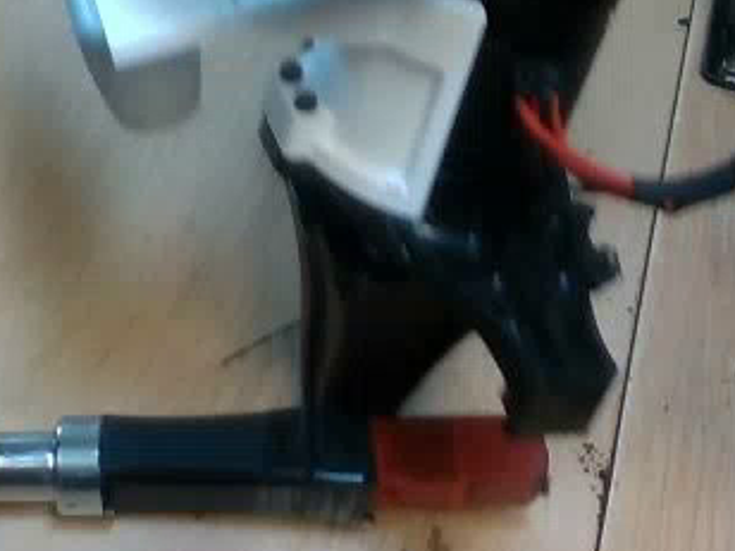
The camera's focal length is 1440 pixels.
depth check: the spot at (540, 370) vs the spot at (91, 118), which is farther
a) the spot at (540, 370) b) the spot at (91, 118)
b
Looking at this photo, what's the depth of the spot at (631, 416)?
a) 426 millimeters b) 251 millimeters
a
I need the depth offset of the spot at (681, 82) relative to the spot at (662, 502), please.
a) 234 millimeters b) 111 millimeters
b
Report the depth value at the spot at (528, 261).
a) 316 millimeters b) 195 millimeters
a
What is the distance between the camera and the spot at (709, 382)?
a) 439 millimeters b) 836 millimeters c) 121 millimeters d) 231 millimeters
a
